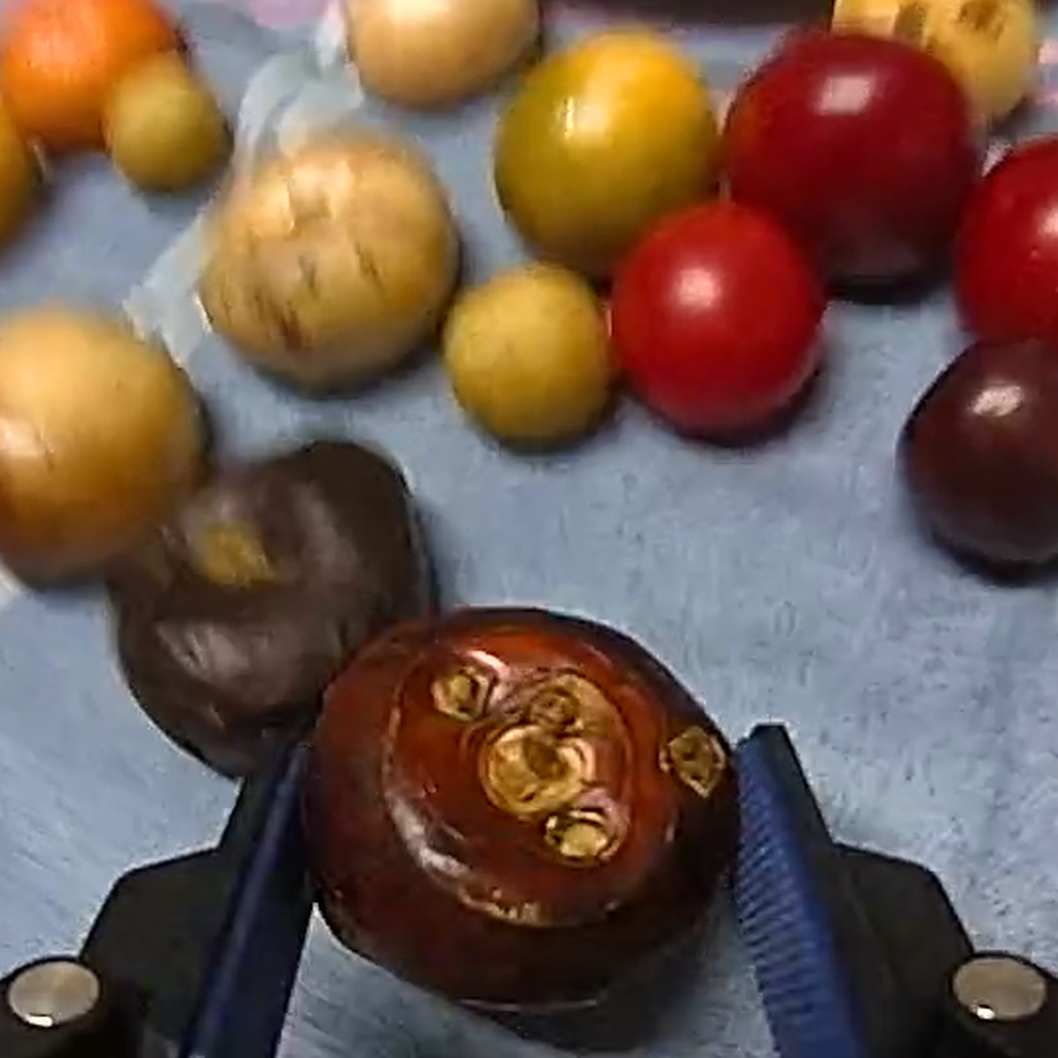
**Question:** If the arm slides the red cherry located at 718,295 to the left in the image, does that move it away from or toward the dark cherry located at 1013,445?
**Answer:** away from

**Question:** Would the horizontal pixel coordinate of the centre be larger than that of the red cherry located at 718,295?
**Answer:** no

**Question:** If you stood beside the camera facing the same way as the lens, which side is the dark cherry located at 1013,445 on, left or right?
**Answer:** right

